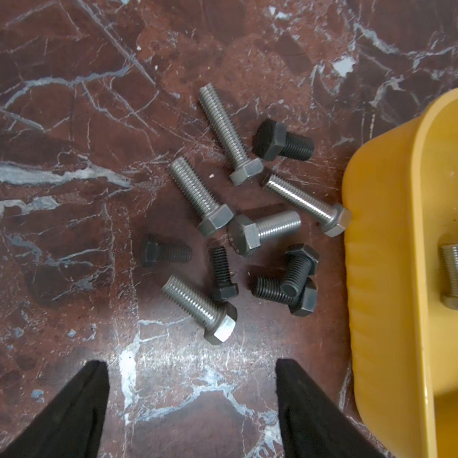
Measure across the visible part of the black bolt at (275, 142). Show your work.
Actual span ≈ 4.3 cm
Edges: (256, 132), (307, 159)
Apparent span = sqrt((307 - 256)^2 + (159 - 132)^2) = 58 px
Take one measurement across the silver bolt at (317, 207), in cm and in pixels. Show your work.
Actual span ≈ 6.3 cm
Edges: (272, 173), (345, 228)
Apparent span = sqrt((345 - 272)^2 + (228 - 173)^2) = 91 px
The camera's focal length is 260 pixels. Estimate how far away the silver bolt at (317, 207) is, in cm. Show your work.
Distance = focal length * actual span / apparent span = 260 * 6.3 / 91 = 18.0 cm
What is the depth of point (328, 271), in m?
0.20
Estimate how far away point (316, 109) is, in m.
0.20
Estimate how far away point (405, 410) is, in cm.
15.5
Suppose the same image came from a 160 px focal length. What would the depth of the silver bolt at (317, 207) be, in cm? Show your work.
Distance = focal length * actual span / apparent span = 160 * 6.3 / 91 = 11.1 cm
